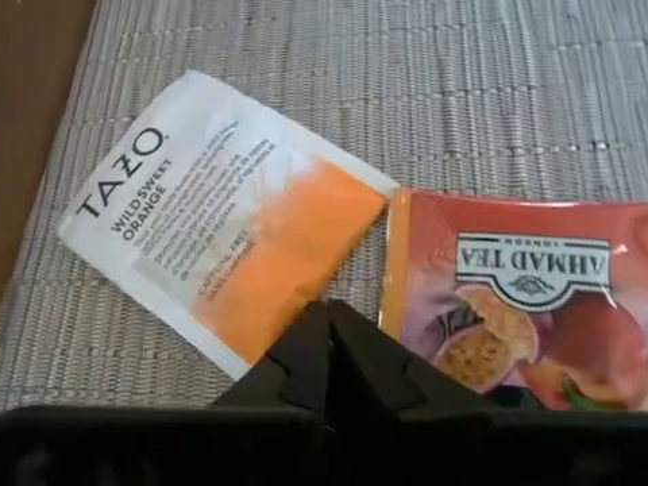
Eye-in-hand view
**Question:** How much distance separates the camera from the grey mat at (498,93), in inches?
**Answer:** The grey mat at (498,93) sits about 4.9in away.

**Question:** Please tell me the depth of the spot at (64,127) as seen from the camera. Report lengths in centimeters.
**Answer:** Roughly 13.7cm from the viewpoint.

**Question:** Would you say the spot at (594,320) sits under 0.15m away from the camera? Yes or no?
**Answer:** Yes.

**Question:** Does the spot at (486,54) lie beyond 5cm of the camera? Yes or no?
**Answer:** Yes.

